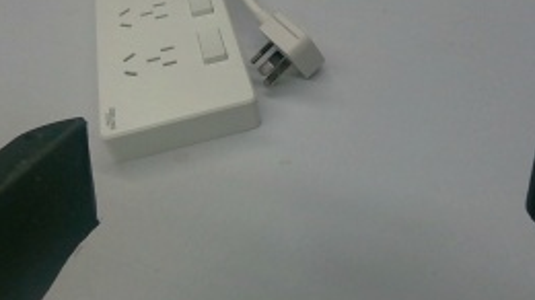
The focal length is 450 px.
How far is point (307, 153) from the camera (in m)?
0.25
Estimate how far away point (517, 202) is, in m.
0.22
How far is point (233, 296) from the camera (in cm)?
20.2
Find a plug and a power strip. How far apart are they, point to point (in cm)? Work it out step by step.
Plug: pixel (291, 50), depth ≈ 25.4 cm
Power strip: pixel (175, 87), depth ≈ 25.1 cm
Difference across the image ≈ 6.8 cm
Depth difference = 25.4 − 25.1 = 0.3 cm
Distance = √(difference across the image² + depth difference²) = √(6.8² + 0.3²) = 6.8 cm
